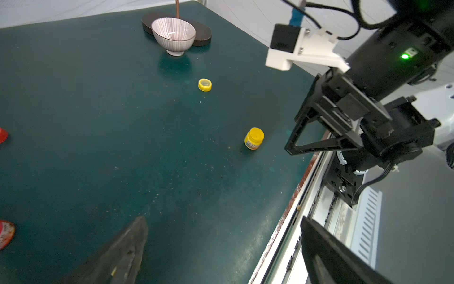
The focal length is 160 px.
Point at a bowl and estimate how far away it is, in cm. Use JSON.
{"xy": [174, 32], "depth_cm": 44.9}
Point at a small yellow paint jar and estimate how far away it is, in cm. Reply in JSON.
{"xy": [254, 137], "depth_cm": 31.0}
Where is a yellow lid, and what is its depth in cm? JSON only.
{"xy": [204, 82], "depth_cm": 39.7}
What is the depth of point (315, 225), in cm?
7.8
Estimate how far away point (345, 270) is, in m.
0.06
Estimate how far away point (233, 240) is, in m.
0.23
